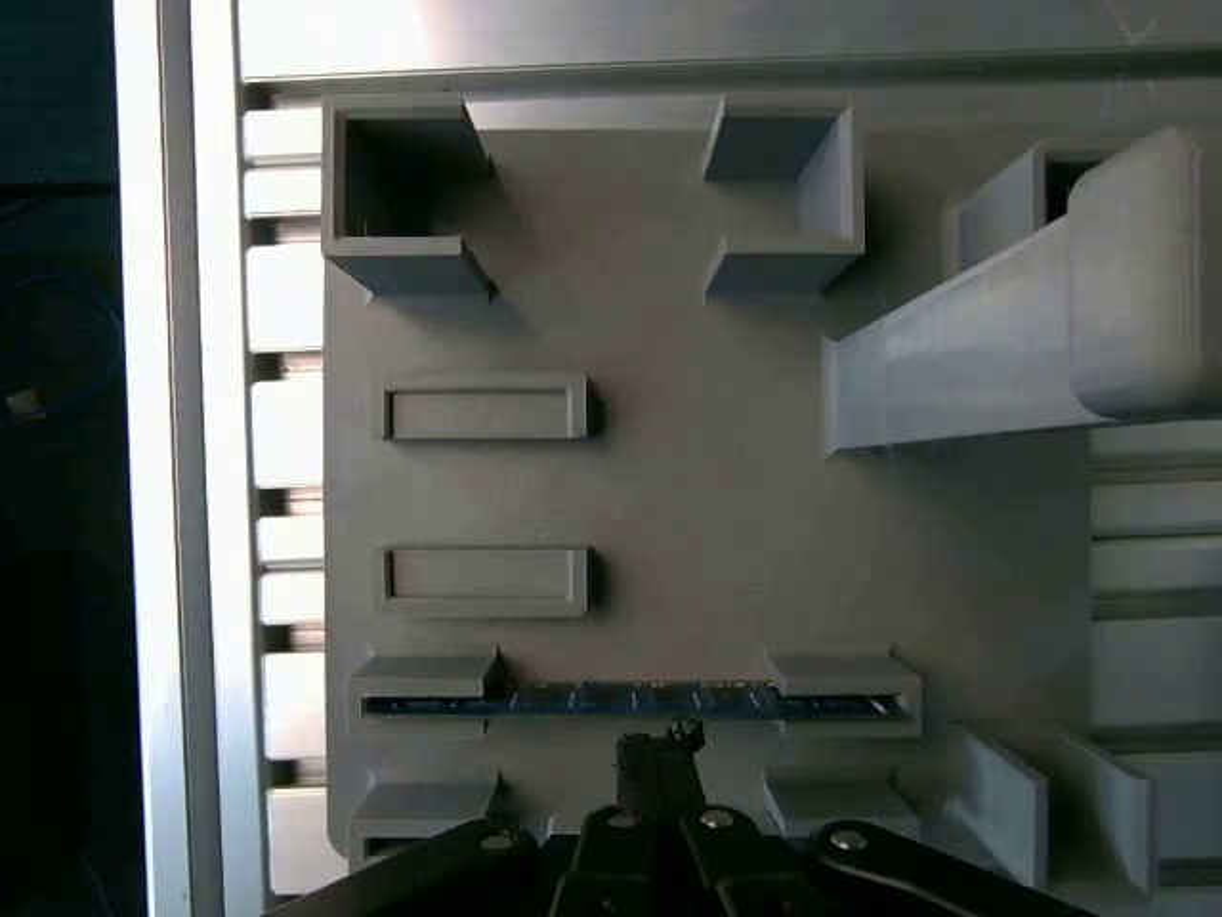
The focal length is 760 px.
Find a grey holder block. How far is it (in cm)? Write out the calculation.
Pixel: (478, 405)
Endpoints: (373, 408), (586, 405)
Span in pixels = √((586 - 373)² + (408 - 405)²) = 213 px
Physical span ≈ 5.7 cm
Depth = focal length × physical span / span in pixels = 760 × 5.7 / 213 = 20.3 cm
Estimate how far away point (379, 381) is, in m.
0.202
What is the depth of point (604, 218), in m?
0.213
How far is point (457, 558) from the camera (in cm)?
20.4
